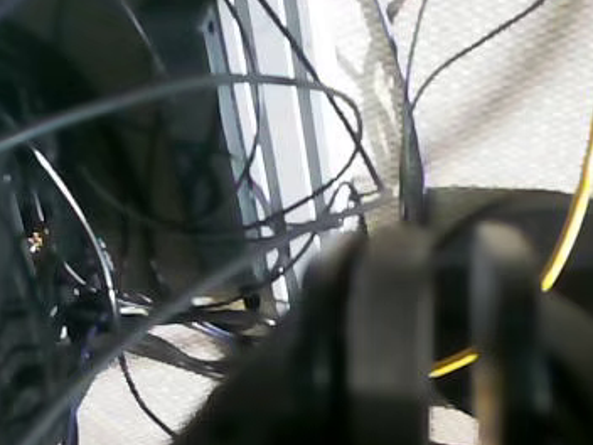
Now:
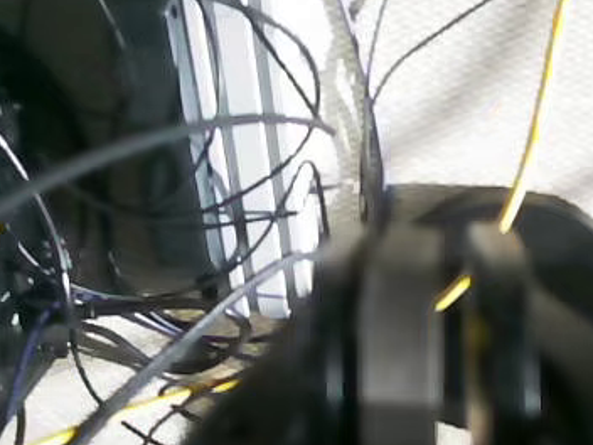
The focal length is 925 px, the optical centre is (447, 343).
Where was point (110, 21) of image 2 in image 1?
[146, 42]
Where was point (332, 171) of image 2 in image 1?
[370, 175]
